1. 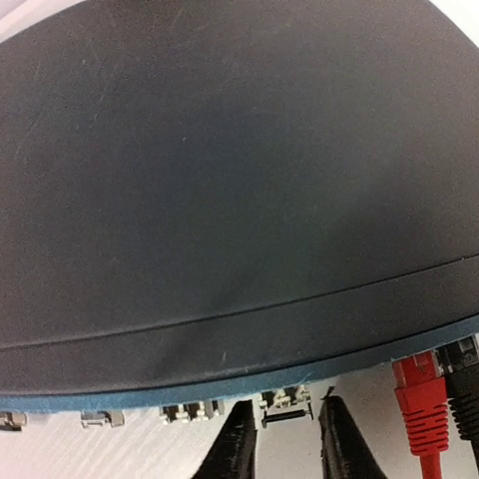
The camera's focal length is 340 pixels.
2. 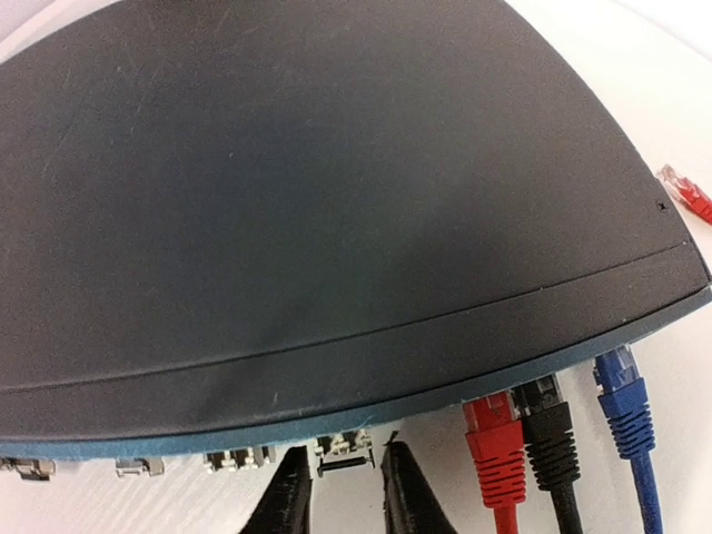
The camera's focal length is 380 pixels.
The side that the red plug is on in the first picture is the right.
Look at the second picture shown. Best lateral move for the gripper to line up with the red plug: right.
